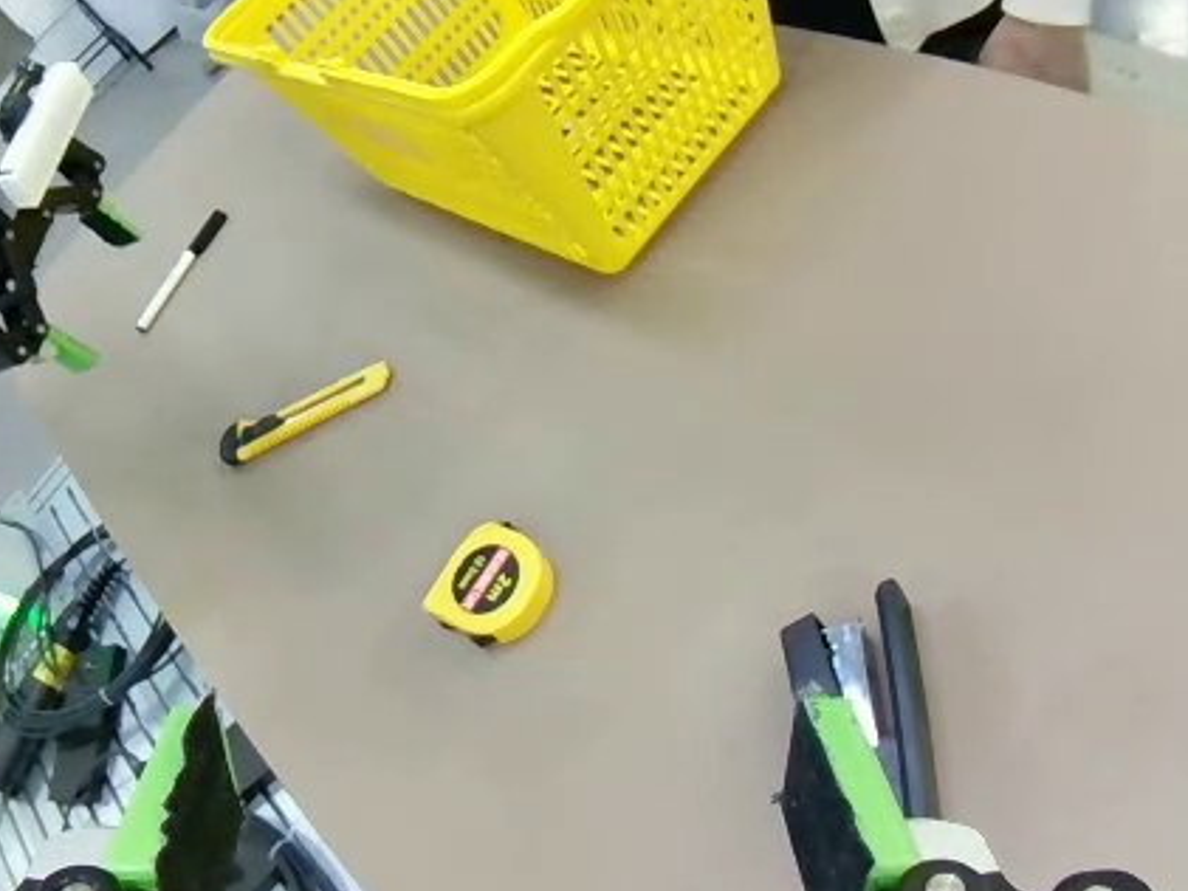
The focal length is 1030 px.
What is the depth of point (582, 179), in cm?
54.5
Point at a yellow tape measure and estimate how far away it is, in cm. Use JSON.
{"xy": [492, 590], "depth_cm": 51.7}
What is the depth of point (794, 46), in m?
0.663
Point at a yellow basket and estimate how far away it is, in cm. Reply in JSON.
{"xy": [506, 108], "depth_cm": 48.5}
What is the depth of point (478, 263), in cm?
70.1
